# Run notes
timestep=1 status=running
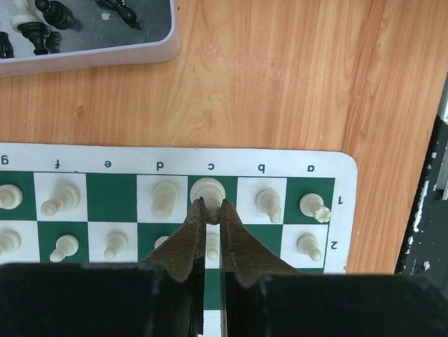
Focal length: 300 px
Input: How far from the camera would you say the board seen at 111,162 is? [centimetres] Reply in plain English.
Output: 21.7 cm, roughly.
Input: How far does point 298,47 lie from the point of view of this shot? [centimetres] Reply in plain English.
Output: Looks like 21.5 cm.
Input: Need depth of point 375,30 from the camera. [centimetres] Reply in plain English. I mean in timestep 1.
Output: Close to 21.7 cm.
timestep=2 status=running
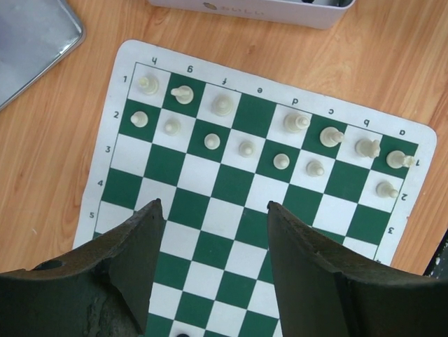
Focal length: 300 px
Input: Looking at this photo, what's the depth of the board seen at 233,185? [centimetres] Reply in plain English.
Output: Depth: 31.7 cm.
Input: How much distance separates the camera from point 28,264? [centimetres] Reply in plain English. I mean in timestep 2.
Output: That's 33.4 cm.
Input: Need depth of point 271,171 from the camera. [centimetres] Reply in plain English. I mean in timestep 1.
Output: Depth: 22.8 cm.
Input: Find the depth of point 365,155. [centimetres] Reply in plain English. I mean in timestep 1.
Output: I'd estimate 23.3 cm.
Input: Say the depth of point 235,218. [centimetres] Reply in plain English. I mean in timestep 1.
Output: Close to 11.7 cm.
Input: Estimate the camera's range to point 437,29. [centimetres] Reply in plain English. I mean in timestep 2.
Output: 29.5 cm or so.
